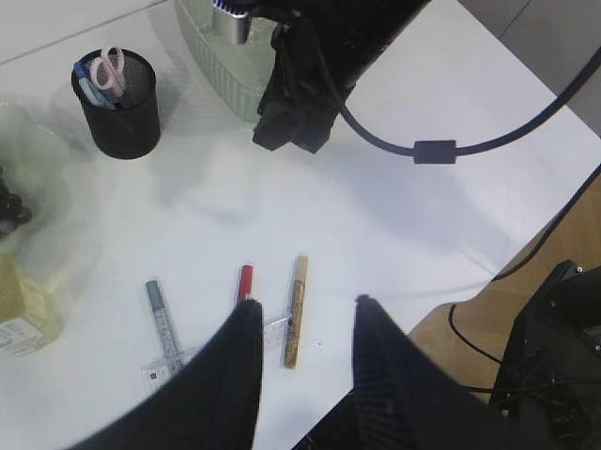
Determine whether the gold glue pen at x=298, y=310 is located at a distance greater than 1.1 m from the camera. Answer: no
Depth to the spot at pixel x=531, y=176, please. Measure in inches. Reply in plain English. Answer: The spot at pixel x=531, y=176 lies at roughly 27.4 in from the camera.
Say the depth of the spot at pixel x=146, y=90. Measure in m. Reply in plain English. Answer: The distance between the lens and the spot at pixel x=146, y=90 is 0.549 m.
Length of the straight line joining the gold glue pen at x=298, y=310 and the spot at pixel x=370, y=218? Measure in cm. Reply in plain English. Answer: Measured point to point, the gold glue pen at x=298, y=310 and the spot at pixel x=370, y=218 are 16.2 cm apart.
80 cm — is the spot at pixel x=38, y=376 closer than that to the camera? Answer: yes
